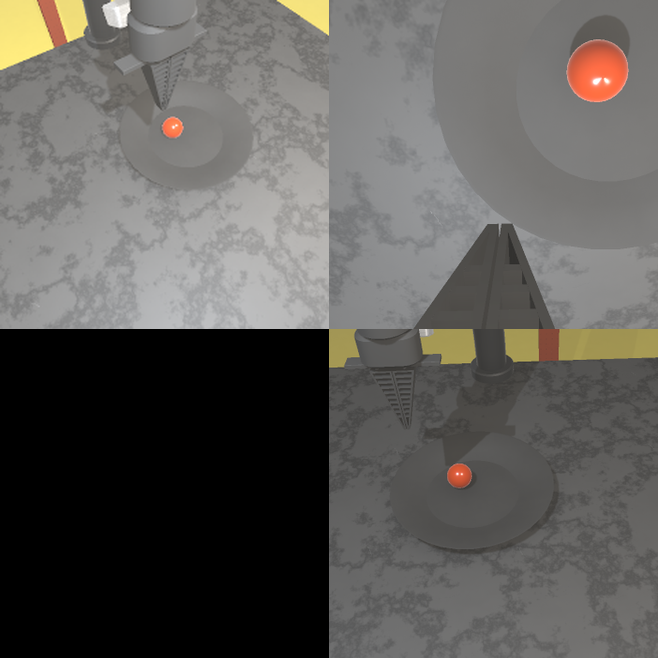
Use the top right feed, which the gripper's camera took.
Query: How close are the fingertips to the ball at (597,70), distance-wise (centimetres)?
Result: 13 cm.
